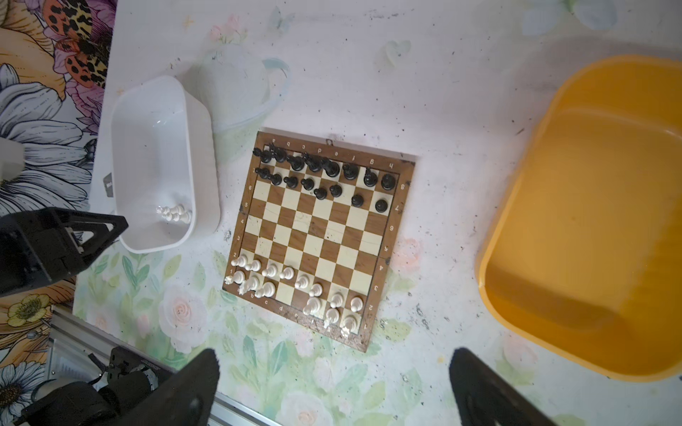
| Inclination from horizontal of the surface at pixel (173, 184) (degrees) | 0 |
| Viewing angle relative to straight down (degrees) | 16 |
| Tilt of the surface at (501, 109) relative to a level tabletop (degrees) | 0 |
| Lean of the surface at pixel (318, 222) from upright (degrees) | 90 |
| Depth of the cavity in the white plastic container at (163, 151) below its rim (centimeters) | 6.2 |
